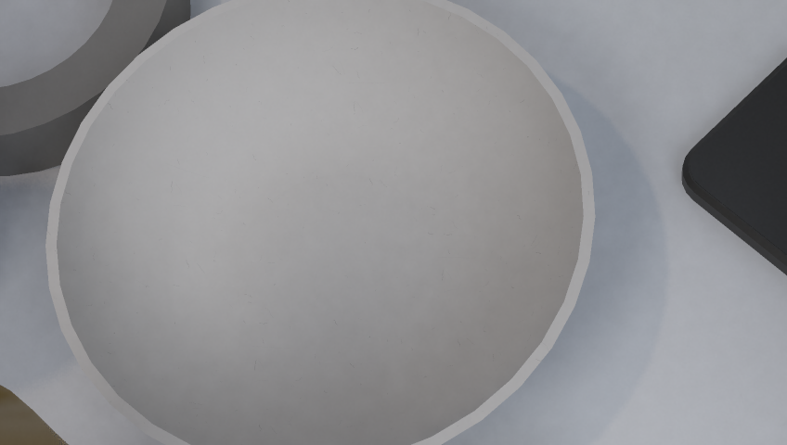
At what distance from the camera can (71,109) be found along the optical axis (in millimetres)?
440

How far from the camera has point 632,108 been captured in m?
0.447

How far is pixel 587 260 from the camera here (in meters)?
0.383

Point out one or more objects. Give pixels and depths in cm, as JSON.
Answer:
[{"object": "bowl", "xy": [320, 225], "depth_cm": 43.7}]

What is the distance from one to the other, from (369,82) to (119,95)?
7.3cm

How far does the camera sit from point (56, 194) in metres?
0.409

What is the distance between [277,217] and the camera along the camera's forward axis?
1.441ft

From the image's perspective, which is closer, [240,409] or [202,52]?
[240,409]

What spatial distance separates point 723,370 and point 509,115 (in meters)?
0.092

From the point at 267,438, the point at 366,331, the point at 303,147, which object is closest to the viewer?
the point at 267,438

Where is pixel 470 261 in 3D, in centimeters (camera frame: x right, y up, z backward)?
(2.2, -1.1, -42.6)

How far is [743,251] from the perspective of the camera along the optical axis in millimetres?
423

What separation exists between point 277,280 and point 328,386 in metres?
0.036

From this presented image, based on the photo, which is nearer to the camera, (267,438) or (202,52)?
(267,438)

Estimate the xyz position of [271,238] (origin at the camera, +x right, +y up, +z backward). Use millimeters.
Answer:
(-36, -5, -437)

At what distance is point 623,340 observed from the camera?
1.363ft

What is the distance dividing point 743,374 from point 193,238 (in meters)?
0.160

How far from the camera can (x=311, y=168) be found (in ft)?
1.460
